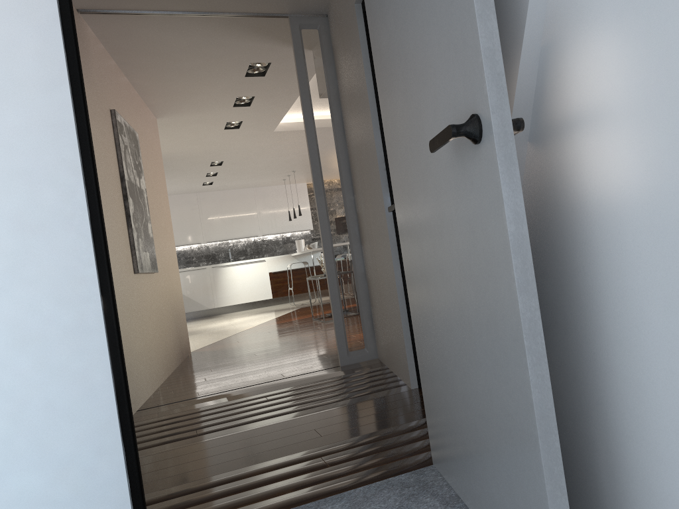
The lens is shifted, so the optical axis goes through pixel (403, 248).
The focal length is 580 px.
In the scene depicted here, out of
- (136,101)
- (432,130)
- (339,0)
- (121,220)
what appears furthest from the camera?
(136,101)

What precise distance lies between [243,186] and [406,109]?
10.8m

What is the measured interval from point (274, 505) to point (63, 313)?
0.87 metres

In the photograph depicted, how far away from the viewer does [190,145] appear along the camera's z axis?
762 cm

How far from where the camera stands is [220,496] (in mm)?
1999

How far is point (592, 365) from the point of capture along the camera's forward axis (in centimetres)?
121

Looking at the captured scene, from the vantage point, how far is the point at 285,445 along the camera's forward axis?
2.46m

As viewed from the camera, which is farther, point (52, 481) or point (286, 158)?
point (286, 158)

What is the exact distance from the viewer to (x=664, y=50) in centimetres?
87

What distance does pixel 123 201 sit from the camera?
4088mm

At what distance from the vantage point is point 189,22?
13.1 feet

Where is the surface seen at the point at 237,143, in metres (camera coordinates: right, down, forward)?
(-2.25, -1.43, 7.90)

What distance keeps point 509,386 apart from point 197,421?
241 centimetres

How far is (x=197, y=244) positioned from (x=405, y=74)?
11.2 m

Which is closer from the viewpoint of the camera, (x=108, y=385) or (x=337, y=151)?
(x=108, y=385)

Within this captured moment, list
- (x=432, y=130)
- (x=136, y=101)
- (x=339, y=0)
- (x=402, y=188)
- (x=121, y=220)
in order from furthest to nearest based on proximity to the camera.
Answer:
(x=136, y=101), (x=121, y=220), (x=339, y=0), (x=402, y=188), (x=432, y=130)

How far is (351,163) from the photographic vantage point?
4.11 m

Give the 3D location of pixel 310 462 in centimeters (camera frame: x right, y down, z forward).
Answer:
(-35, 81, 221)

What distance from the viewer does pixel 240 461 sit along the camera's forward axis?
7.69ft

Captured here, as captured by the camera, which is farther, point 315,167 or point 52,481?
point 315,167

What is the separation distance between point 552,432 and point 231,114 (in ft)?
19.8

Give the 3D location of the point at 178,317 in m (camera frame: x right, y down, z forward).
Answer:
(-2.20, 0.67, 5.68)

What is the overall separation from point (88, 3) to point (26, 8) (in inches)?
91.0
